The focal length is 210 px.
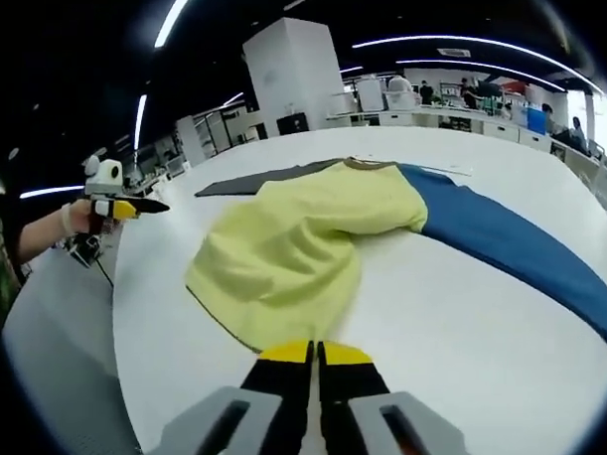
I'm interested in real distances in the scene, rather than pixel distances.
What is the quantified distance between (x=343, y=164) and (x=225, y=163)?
0.797m

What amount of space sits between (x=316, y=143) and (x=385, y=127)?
1.203ft

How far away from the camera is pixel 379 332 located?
125 millimetres

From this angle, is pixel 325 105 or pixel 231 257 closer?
pixel 231 257

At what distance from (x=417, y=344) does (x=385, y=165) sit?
1.036 ft

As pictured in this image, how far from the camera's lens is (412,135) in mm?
629

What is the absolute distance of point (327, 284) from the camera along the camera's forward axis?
166 mm

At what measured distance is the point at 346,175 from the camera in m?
0.365

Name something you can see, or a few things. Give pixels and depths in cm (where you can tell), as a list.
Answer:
- yellow garment (290, 245): 18.9 cm
- white table (449, 316): 11.4 cm
- blue strip (509, 241)

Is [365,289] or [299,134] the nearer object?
[365,289]

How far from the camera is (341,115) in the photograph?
226.3 cm

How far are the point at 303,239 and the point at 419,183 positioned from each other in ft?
0.718

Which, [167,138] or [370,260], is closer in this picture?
[370,260]

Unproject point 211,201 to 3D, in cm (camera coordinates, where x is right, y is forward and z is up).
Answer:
(-23.0, 48.5, 6.8)

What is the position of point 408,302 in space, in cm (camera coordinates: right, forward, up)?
(7.9, 13.7, -5.6)

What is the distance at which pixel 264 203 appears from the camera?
25.2 cm

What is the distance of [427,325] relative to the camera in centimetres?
11.6

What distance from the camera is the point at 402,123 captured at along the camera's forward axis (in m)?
1.814
